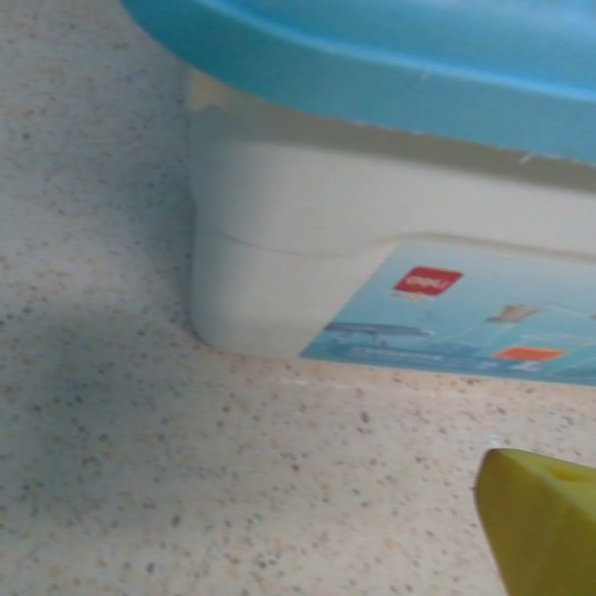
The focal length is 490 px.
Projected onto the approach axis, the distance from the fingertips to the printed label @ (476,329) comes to 8.0 cm.
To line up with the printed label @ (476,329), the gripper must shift right.
